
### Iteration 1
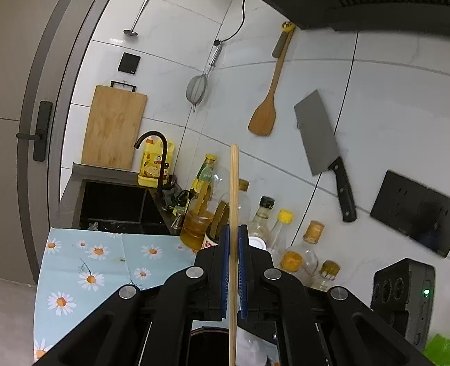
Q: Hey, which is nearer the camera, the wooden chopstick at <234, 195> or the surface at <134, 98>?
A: The wooden chopstick at <234, 195>
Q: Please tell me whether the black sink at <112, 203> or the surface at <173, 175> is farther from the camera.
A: The surface at <173, 175>
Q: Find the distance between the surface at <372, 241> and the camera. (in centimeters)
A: 31 cm

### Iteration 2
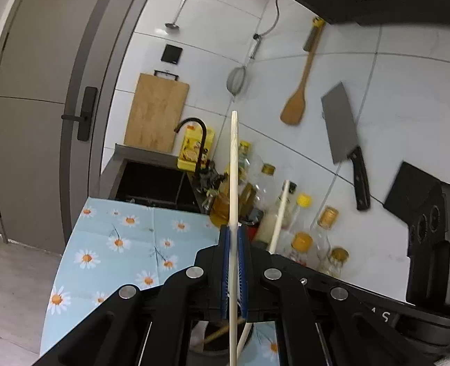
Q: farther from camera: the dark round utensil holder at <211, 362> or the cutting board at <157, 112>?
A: The cutting board
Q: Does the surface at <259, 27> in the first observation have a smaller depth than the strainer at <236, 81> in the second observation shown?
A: Yes

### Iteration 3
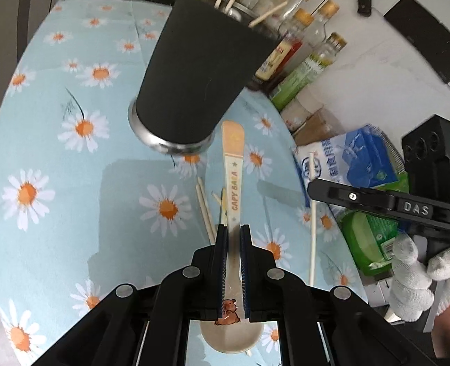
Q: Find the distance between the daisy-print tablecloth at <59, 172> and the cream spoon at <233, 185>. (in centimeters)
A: 17 cm
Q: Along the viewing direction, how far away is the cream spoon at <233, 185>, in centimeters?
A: 14 cm
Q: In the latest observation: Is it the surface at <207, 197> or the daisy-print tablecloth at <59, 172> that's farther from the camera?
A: The surface at <207, 197>

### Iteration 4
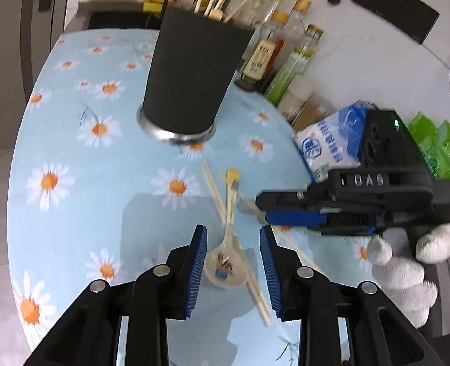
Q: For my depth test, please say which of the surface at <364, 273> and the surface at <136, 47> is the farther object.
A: The surface at <136, 47>
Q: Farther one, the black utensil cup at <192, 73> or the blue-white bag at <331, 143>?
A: The blue-white bag
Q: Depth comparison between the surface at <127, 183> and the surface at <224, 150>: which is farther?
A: The surface at <224, 150>
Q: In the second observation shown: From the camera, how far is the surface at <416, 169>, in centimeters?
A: 25 cm
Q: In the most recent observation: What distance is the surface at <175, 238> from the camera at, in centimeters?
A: 20 cm
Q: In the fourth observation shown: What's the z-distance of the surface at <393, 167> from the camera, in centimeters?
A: 11 cm
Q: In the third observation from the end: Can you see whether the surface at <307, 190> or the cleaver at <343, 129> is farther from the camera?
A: The surface at <307, 190>
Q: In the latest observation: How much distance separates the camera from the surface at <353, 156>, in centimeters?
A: 32 cm
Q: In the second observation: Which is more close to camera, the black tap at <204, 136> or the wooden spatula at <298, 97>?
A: The wooden spatula
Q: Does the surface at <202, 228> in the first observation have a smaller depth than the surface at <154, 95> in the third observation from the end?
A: Yes
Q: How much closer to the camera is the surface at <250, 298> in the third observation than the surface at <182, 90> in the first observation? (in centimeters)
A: 91 cm
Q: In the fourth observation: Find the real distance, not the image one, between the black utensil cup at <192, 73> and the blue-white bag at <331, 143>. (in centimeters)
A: 26 cm
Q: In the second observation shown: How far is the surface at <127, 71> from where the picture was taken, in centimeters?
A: 86 cm
